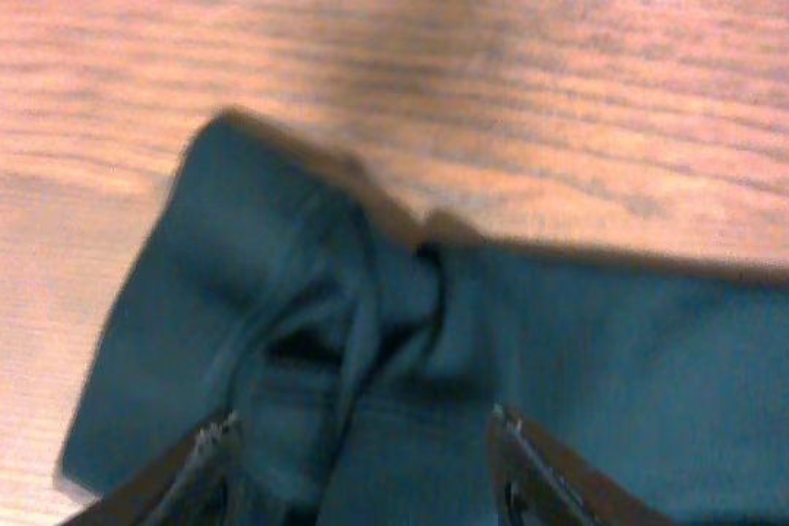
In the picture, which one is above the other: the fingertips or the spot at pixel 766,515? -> In the picture, the fingertips are above the spot at pixel 766,515.
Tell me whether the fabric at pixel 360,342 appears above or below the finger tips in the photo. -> In the photo, the fabric at pixel 360,342 is above the finger tips.
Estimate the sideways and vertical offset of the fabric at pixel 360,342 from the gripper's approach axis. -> You'd move 2 mm left and 49 mm down.
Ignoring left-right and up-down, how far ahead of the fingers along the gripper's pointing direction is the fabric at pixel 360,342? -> Estimated 99 mm.
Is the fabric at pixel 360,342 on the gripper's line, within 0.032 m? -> No
